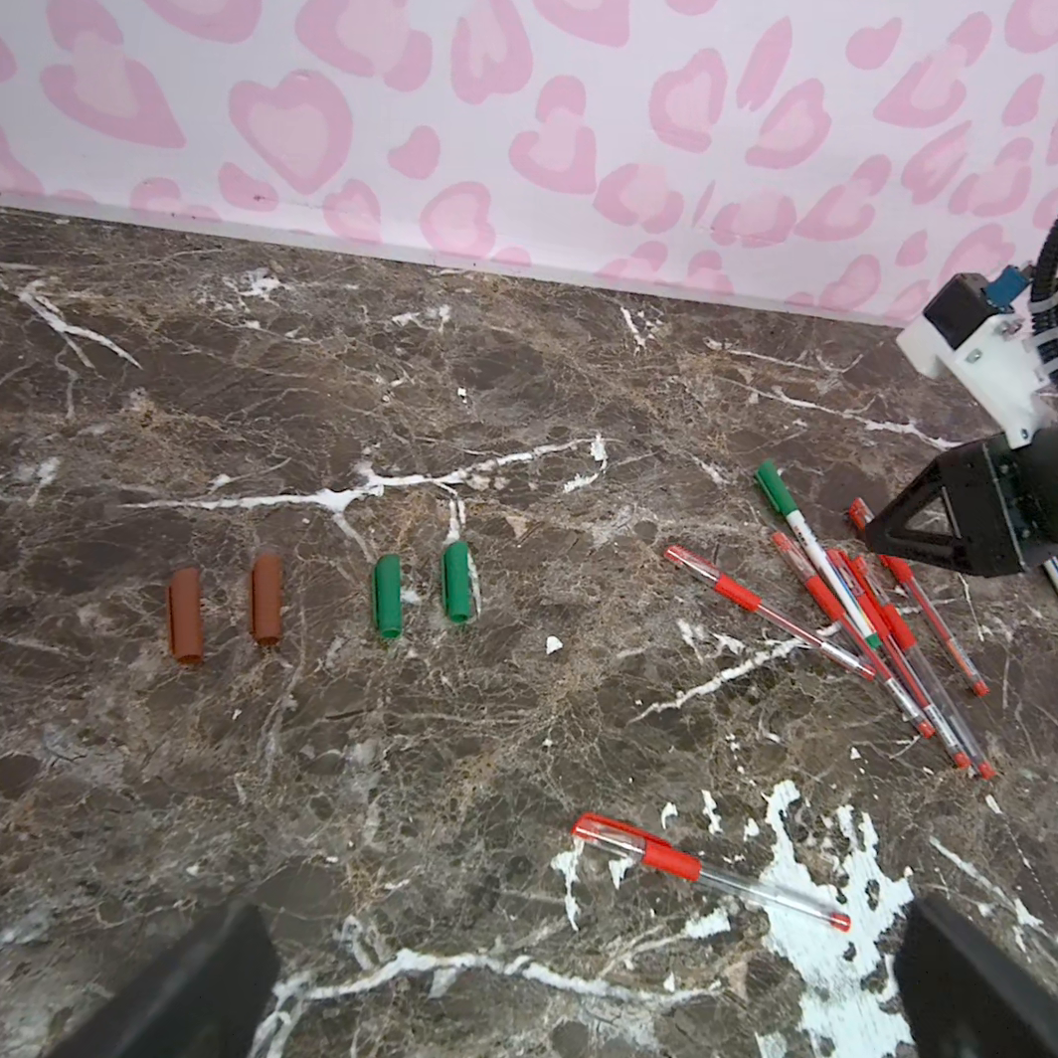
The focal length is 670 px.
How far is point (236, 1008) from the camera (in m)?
0.087
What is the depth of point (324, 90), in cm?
42.5
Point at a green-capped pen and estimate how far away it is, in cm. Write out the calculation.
Position in the image: (765, 473)
Opposite edges: (762, 466), (874, 650)
Size in the image = sqrt((874 - 762)**2 + (650 - 466)**2) = 215 px
Physical size ~ 13.9 cm
Distance from the camera = focal length * physical size / size in the image = 670 * 13.9 / 215 = 43.3 cm
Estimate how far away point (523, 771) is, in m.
0.333
